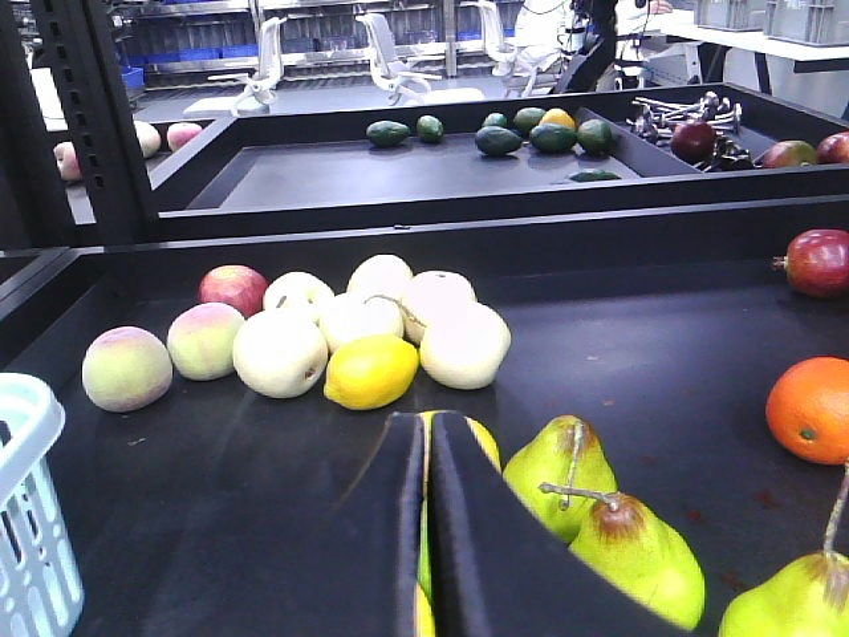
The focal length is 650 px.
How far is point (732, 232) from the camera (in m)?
0.826
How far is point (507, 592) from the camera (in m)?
0.065
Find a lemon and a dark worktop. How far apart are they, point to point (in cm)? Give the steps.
Lemon: pixel (372, 372), depth ≈ 57.7 cm
Dark worktop: pixel (637, 358), depth ≈ 65.2 cm
Difference across the image ≈ 25.8 cm
Depth difference = 65.2 - 57.7 = 7.5 cm
Straight-line distance = √(difference across the image² + depth difference²) = √(25.8² + 7.5²) = 26.9 cm
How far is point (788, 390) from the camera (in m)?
0.496
